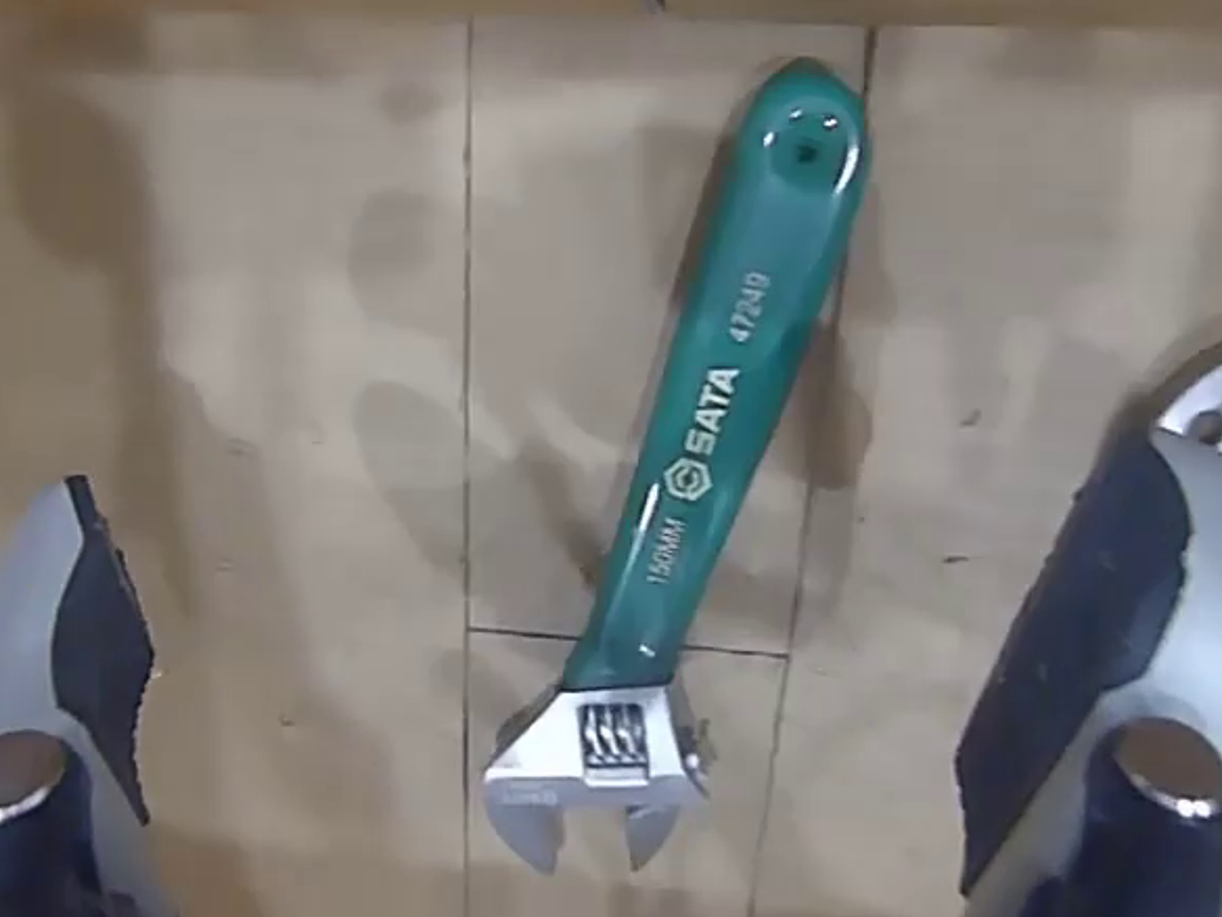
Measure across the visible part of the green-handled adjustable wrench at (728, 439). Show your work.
Real span ≈ 12.3 cm
Edges: (585, 805), (861, 104)
Span in the image = √((861 - 585)² + (805 - 104)²) = 753 px
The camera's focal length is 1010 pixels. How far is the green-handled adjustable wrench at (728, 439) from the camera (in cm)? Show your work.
Distance = focal length · real span / span in the image = 1010 · 12.3 / 753 = 16.5 cm
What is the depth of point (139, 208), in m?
0.173
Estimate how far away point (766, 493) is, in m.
0.174
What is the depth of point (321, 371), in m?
0.178
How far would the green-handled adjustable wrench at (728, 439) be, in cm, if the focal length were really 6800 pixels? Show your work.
Distance = focal length · real span / span in the image = 6800 · 12.3 / 753 = 111.1 cm
